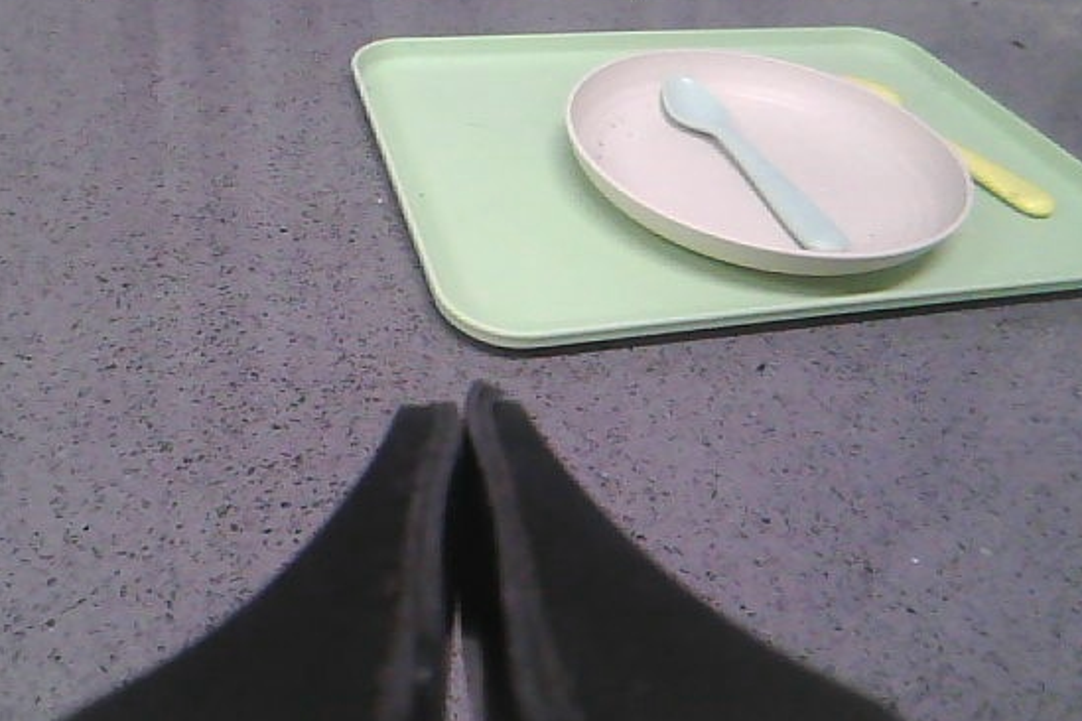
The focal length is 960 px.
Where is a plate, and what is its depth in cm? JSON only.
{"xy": [862, 156], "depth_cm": 51.6}
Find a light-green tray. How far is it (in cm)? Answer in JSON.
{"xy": [533, 264], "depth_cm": 42.8}
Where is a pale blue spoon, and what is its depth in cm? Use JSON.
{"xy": [690, 107], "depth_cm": 53.5}
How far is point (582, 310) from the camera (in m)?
0.405
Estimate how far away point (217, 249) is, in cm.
41.9
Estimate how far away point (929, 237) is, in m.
0.447
